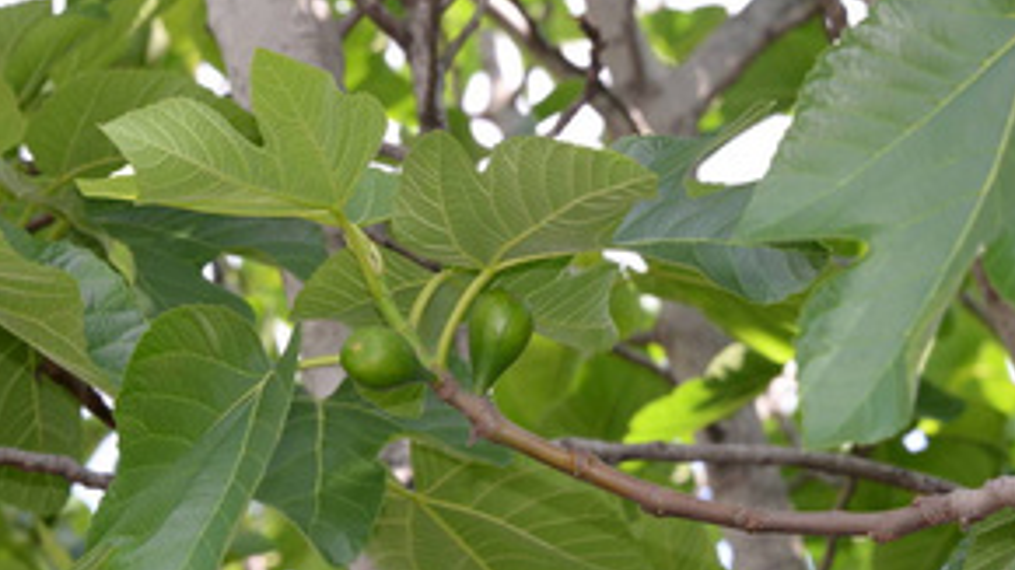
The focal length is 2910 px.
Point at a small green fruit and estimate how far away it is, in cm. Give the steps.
Pixel: (498, 333)
Endpoints: (484, 389), (505, 291)
Size in pixels = √((505 − 484)² + (389 − 291)²) = 100 px
True size ≈ 3.7 cm
Depth = focal length × true size ÷ size in pixels = 2910 × 3.7 ÷ 100 = 107.7 cm
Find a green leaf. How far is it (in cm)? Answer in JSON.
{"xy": [943, 176], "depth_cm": 90.5}
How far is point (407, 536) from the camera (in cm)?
134.3
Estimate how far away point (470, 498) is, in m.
1.332
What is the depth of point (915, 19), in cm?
94.1
